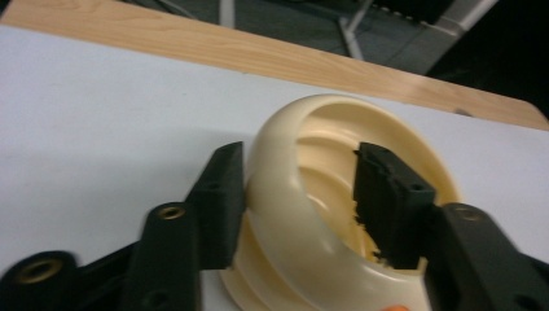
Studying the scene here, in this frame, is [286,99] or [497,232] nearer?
[497,232]

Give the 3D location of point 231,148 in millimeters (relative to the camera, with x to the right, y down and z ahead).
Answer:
(-15, -3, 96)

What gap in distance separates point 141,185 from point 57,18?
0.199 m

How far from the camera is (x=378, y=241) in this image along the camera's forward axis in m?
0.085

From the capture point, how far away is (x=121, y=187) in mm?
171

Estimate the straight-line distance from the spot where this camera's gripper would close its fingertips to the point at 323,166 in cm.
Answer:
5.7

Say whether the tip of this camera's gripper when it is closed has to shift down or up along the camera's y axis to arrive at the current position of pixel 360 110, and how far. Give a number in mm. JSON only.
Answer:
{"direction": "up", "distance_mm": 31}

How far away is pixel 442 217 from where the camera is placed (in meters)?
0.069

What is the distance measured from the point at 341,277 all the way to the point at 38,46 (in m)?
0.259

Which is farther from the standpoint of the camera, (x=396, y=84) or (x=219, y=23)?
(x=219, y=23)

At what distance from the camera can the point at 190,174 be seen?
192 millimetres

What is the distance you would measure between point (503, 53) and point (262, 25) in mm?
1095

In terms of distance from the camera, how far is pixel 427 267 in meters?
0.074

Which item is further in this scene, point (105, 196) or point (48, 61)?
point (48, 61)

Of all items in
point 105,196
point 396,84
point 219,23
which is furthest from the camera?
point 219,23

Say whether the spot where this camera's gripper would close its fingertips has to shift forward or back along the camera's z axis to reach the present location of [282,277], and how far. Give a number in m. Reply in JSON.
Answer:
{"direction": "back", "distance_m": 0.030}

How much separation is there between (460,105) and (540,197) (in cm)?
16.6

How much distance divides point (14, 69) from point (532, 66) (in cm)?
146.4

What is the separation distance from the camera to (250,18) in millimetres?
1469

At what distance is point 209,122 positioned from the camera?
22.2cm

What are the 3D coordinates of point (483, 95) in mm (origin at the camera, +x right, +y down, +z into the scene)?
(367, -107, 489)

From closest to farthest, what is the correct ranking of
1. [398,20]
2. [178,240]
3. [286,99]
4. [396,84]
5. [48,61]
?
[178,240] < [48,61] < [286,99] < [396,84] < [398,20]

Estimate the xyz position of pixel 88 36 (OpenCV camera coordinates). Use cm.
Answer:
(-16.9, -10.8, 25.4)

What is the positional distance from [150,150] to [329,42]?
5.291 feet

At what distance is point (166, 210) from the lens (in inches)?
2.69

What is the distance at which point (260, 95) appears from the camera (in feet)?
0.854

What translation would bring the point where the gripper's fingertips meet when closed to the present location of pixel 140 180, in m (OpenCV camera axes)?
(-0.094, 0.008, 0.064)
